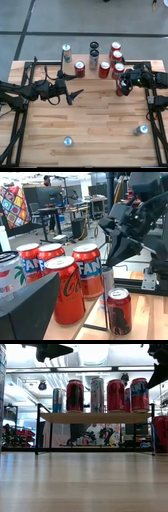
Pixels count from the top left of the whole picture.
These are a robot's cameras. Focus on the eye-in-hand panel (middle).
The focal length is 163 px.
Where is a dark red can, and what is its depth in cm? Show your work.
Pixel: (118, 309)
Edge pixels: (108, 312), (131, 311)
Size in pixels = √((131 − 108)² + (312 − 311)²) = 23 px
Real size ≈ 6.0 cm
Distance = focal length × real size / size in pixels = 163 × 6.0 / 23 = 42.5 cm
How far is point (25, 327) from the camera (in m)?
0.07
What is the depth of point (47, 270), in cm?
28.4
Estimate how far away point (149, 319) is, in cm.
50.1
